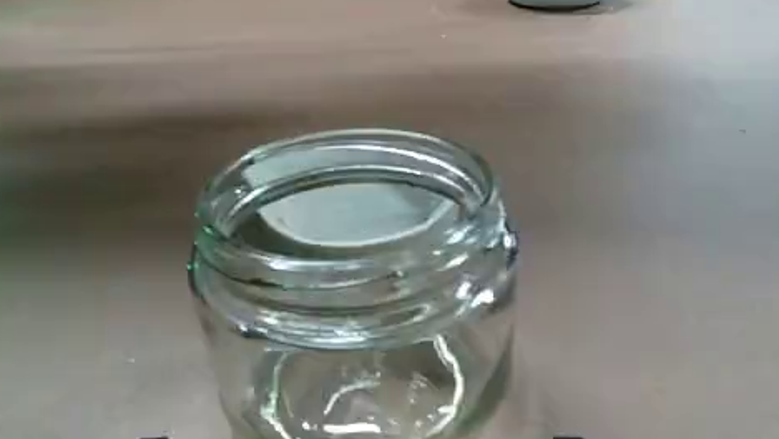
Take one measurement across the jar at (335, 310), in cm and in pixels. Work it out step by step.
Real size: about 10.2 cm
Opposite edges: (198, 310), (512, 310)
Size in pixels = 512 - 198 = 314 px
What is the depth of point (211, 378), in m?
0.20
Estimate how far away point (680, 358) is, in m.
0.20
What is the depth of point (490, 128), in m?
0.36
